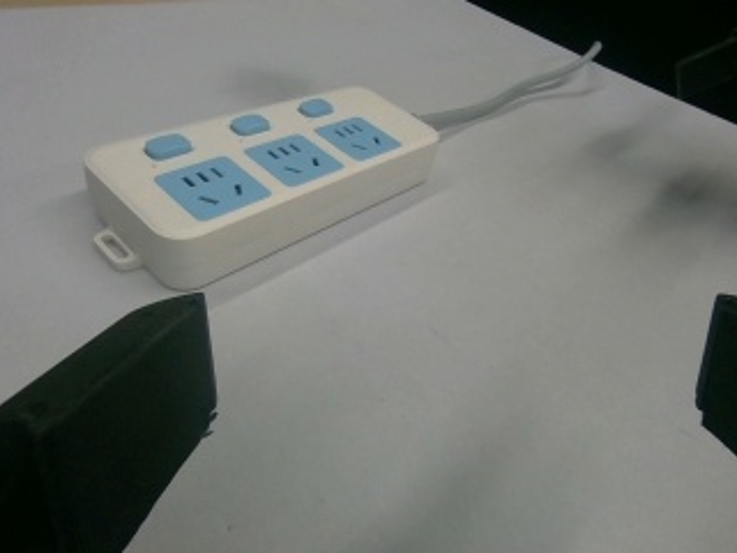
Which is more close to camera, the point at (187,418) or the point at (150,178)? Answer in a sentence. Checking the point at (187,418) against the point at (150,178), the one with less depth is the point at (187,418).
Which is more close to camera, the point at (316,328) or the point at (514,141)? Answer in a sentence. Checking the point at (316,328) against the point at (514,141), the one with less depth is the point at (316,328).
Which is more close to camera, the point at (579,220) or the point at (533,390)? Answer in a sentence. Checking the point at (579,220) against the point at (533,390), the one with less depth is the point at (533,390).
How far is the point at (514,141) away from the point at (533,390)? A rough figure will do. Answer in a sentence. The point at (514,141) and the point at (533,390) are 220 mm apart.
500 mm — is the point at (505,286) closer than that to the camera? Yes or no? yes
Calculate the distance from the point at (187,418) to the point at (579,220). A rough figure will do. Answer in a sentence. The distance separating the point at (187,418) and the point at (579,220) is roughly 273 mm.
